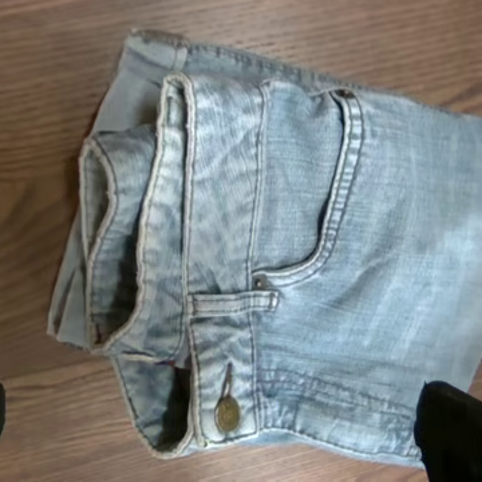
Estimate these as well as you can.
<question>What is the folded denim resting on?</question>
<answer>The folded denim is on a brown wood-grain surface.</answer>
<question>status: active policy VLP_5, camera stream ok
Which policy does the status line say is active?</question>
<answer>The active policy is VLP_5.</answer>
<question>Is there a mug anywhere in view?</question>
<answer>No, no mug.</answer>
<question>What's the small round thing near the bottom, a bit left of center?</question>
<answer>It's a brass-colored metal button on the waistband.</answer>
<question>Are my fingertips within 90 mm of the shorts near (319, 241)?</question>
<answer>Nope.</answer>
